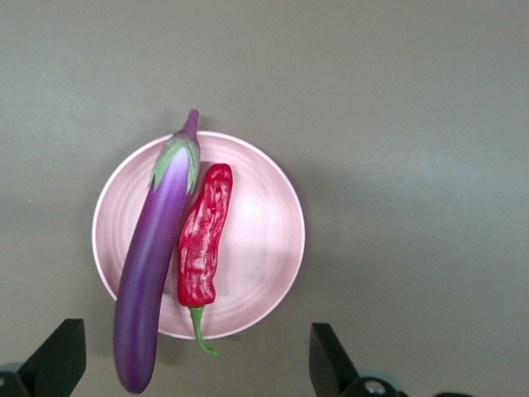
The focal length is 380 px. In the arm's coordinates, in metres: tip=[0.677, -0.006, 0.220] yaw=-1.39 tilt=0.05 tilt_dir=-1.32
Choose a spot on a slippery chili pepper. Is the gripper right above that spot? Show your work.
Slippery chili pepper: at (197, 245)
Where the gripper would land: (201, 252)
Gap right in the picture ≈ -0.004 m
Gap up in the picture ≈ 0.007 m
Picture right, in the arm's axes = (cos(yaw), sin(yaw)) = (cos(-1.39), sin(-1.39)) = (0.180, -0.984)
Picture up, in the arm's axes = (-sin(yaw), cos(yaw)) = (0.984, 0.180)
Move = gap right · picture right + gap up · picture up = -0.004 · (0.180, -0.984) + 0.007 · (0.984, 0.180) = (0.006, 0.005) m
Goal = tip + move = (0.677, -0.006) + (0.006, 0.005) = (0.683, -0.001) m
Distance to move = √(0.006² + 0.005²) = 0.008 m
Lined up (within 0.02 m)? 0.008 < 0.02, so yes
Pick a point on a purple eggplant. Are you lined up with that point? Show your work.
Purple eggplant: at (176, 170)
Where the gripper would land: (201, 252)
Gap right in the picture ≈ -0.019 m
Gap up in the picture ≈ 0.074 m
Picture right, in the arm's axes = (cos(yaw), sin(yaw)) = (cos(-1.39), sin(-1.39)) = (0.180, -0.984)
Picture up, in the arm's axes = (-sin(yaw), cos(yaw)) = (0.984, 0.180)
Move = gap right · picture right + gap up · picture up = -0.019 · (0.180, -0.984) + 0.074 · (0.984, 0.180) = (0.069, 0.032) m
Goal = tip + move = (0.677, -0.006) + (0.069, 0.032) = (0.746, 0.026) m
Distance to move = √(0.069² + 0.032²) = 0.076 m
Lined up (within 0.02 m)? 0.076 ≥ 0.02, so no
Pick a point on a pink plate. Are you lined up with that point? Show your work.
Pink plate: at (262, 247)
Where the gripper would land: (201, 252)
Gap right in the picture ≈ 0.059 m
Gap up in the picture ≈ -0.005 m
Picture right, in the arm's axes = (cos(yaw), sin(yaw)) = (cos(-1.39), sin(-1.39)) = (0.180, -0.984)
Picture up, in the arm's axes = (-sin(yaw), cos(yaw)) = (0.984, 0.180)
Move = gap right · picture right + gap up · picture up = 0.059 · (0.180, -0.984) + (-0.005) · (0.984, 0.180) = (0.006, -0.059) m
Goal = tip + move = (0.677, -0.006) + (0.006, -0.059) = (0.683, -0.065) m
Distance to move = √(0.006² + (-0.059)²) = 0.059 m
Lined up (within 0.02 m)? 0.059 ≥ 0.02, so no
